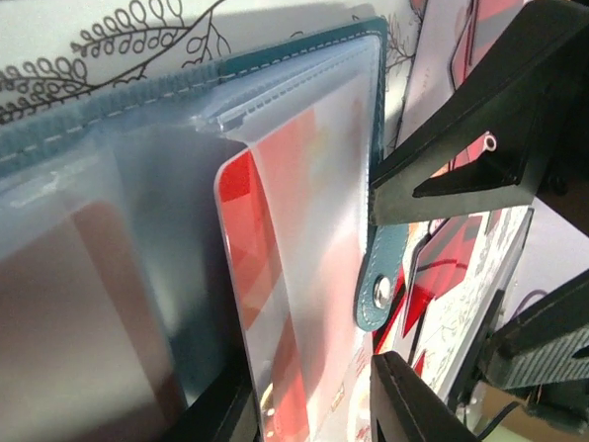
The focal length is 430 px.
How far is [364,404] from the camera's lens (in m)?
0.189

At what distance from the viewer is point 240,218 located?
2.59 inches

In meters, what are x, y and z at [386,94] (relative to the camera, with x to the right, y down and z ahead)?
(0.028, -0.038, 0.126)

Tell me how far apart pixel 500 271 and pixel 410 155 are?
518 mm

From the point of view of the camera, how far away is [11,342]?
1.92 inches

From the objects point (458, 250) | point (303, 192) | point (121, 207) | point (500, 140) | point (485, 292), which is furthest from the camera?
point (485, 292)

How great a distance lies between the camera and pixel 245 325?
74mm

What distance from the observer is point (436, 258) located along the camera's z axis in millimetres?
223

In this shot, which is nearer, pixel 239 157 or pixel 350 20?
pixel 239 157

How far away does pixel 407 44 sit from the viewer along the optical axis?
12.9 centimetres

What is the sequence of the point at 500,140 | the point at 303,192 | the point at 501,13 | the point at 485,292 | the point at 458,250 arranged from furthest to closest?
the point at 485,292 → the point at 458,250 → the point at 501,13 → the point at 500,140 → the point at 303,192

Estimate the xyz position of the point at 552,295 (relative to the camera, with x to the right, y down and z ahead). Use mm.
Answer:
(49, 14, 78)

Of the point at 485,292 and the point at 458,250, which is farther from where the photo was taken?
the point at 485,292

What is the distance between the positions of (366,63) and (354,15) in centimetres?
1.2

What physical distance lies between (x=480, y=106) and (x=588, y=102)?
0.145 feet

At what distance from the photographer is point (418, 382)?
2.90 inches

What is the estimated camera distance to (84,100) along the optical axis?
2.17 inches

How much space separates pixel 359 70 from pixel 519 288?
825mm

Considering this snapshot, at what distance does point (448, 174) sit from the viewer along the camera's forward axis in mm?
134

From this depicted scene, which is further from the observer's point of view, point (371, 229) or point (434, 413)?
point (371, 229)

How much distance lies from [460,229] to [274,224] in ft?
0.693

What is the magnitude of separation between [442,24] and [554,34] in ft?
0.145

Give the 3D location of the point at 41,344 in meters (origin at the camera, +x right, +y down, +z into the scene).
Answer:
(-0.030, 0.015, 0.052)
